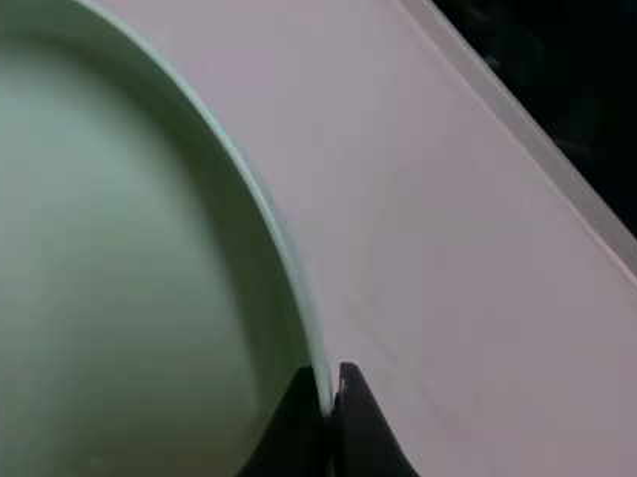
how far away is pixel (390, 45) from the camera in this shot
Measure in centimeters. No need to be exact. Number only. 44
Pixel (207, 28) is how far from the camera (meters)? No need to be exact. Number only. 0.47
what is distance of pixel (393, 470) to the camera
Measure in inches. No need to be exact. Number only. 2
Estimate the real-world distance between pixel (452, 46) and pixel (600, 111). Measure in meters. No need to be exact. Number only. 0.14
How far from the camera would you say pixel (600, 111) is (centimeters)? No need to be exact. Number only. 43
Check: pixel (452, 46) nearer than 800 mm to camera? yep
